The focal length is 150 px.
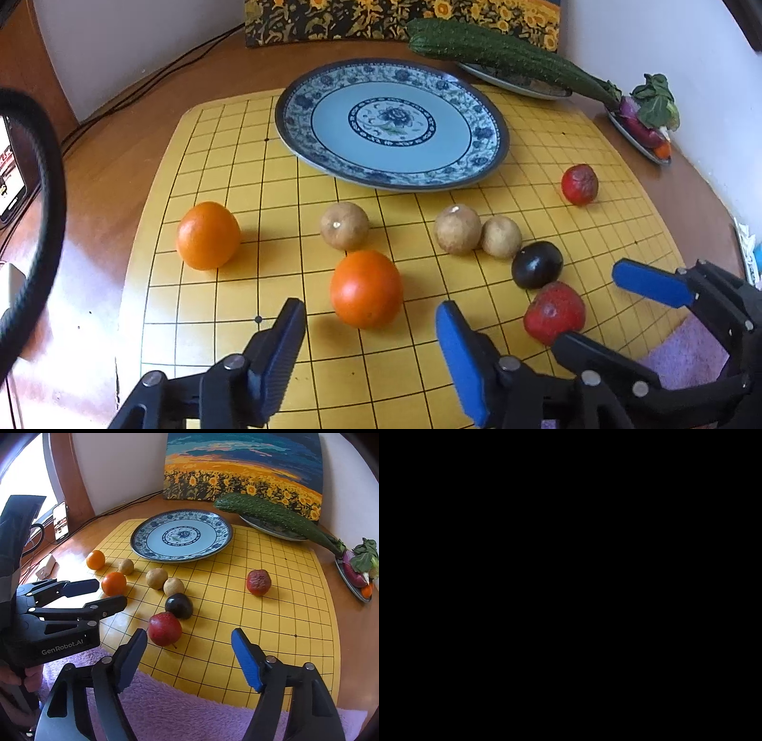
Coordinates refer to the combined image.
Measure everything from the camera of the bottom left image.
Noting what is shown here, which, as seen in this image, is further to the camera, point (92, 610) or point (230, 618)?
point (230, 618)

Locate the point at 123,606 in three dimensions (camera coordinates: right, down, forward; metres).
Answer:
(-0.072, 0.016, 0.148)

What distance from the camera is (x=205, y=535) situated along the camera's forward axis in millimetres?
236

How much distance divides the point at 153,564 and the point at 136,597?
0.195 feet

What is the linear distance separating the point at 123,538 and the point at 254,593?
0.26m

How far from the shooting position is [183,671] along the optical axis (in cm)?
12.0

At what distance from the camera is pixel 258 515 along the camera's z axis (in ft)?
0.74

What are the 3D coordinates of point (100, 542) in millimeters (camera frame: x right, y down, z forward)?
(-210, -117, 282)

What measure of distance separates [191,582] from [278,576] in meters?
0.13

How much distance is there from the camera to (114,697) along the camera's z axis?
0.147 feet

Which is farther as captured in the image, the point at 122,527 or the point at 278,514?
the point at 122,527

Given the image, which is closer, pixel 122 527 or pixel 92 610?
pixel 92 610

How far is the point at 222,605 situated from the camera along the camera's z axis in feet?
0.53

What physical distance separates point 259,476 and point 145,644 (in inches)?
17.52

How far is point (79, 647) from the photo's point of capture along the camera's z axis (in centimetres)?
7.3

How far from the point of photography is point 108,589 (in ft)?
0.52

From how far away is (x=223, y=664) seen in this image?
0.12 meters

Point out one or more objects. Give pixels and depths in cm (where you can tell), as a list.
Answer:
- red fruit (165, 629): 12.1 cm
- phone (60, 521)
